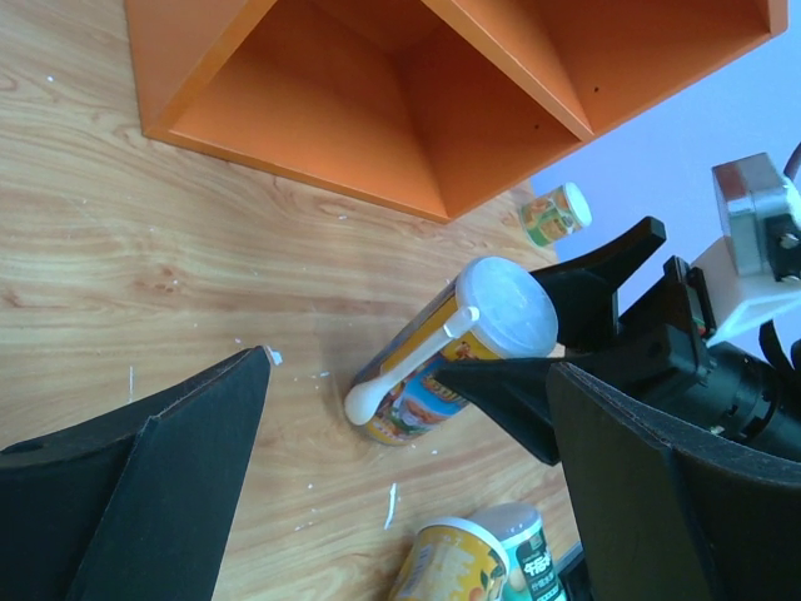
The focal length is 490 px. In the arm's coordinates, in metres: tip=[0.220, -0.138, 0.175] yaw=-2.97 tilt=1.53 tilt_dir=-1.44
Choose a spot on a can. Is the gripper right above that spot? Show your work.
Can: at (457, 562)
Going straight down, the gripper lands at: (161, 474)
Offset right in the picture ≈ 0.172 m
Offset up in the picture ≈ -0.023 m
Picture right, in the arm's axes = (cos(yaw), sin(yaw)) = (cos(-2.97), sin(-2.97)) = (-0.985, -0.171)
Picture up, in the arm's axes = (-sin(yaw), cos(yaw)) = (0.171, -0.985)
Move = offset right · picture right + offset up · picture up = 0.172 · (-0.985, -0.171) + (-0.023) · (0.171, -0.985) = (-0.173, -0.007) m
Goal = tip + move = (0.220, -0.138) + (-0.173, -0.007) = (0.047, -0.145) m
Distance to move = √((-0.173)² + (-0.007)²) = 0.173 m
Lined up (within 0.02 m)? 0.173 ≥ 0.02, so no
